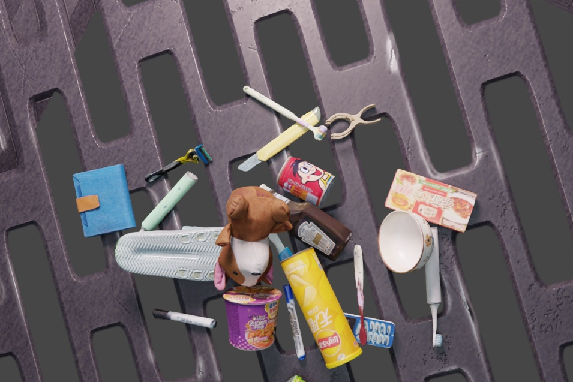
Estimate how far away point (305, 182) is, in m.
0.997
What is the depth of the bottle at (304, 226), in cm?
103.0
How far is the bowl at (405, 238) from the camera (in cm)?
99.6
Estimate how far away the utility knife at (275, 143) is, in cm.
106.1
